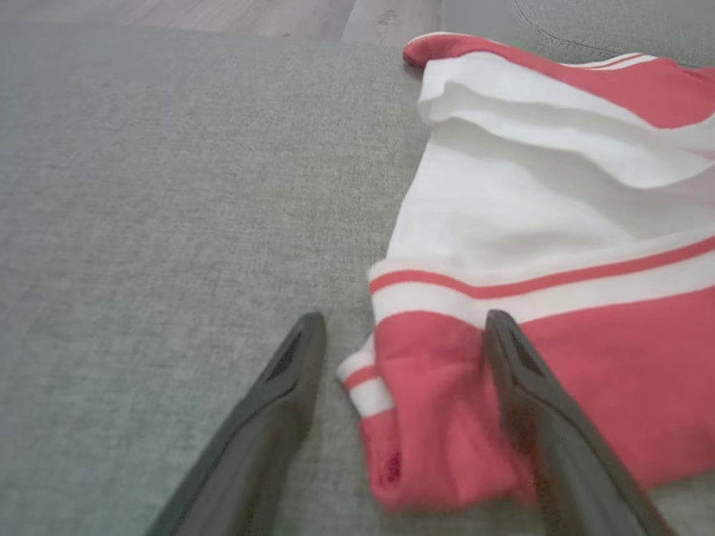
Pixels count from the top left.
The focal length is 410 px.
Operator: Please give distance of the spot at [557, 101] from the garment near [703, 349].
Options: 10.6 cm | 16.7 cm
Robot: 10.6 cm
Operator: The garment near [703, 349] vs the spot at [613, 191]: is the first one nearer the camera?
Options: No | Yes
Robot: Yes
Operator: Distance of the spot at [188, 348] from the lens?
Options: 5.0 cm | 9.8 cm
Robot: 9.8 cm
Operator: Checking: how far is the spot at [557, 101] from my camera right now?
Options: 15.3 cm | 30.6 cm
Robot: 15.3 cm
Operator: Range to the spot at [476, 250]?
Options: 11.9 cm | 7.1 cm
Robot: 11.9 cm
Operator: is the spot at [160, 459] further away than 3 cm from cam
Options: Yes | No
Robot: Yes
